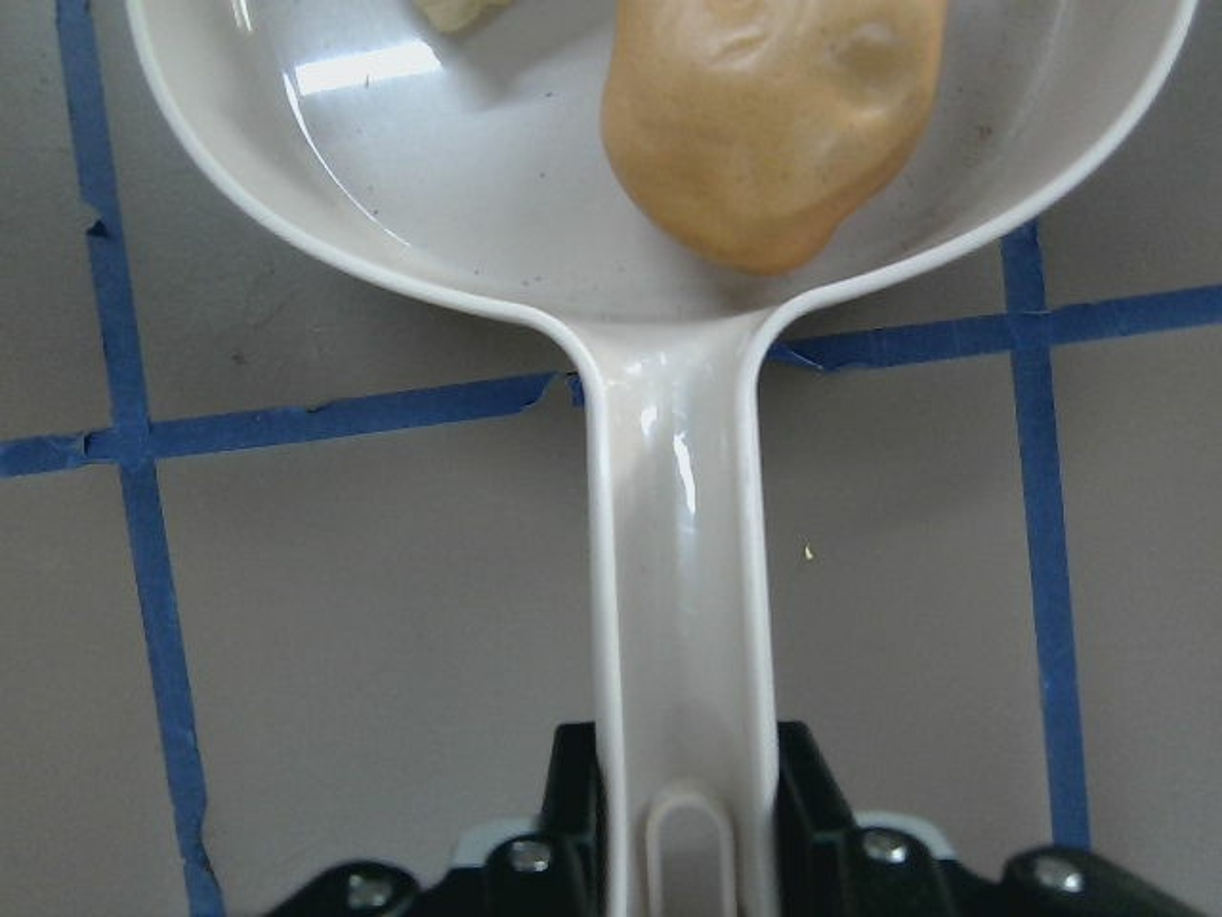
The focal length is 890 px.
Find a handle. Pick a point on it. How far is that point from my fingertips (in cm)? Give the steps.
Where the fingertips would meet: pixel (680, 778), depth: about 16.0 cm
Handle: pixel (676, 507), depth: about 15.1 cm
Ahead = object depth - fingertip depth = 15.1 - 16.0 = -0.9 cm
Right of the fingertips: about -0.1 cm
Down from the fingertips: about -4.9 cm
Straight-line distance = sqrt(ahead^2 + right^2 + down^2) = sqrt((-0.9)^2 + (-0.1)^2 + (-4.9)^2) = 5.0 cm
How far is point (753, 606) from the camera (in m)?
0.14
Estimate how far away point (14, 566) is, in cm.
24.2
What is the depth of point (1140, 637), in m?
0.24
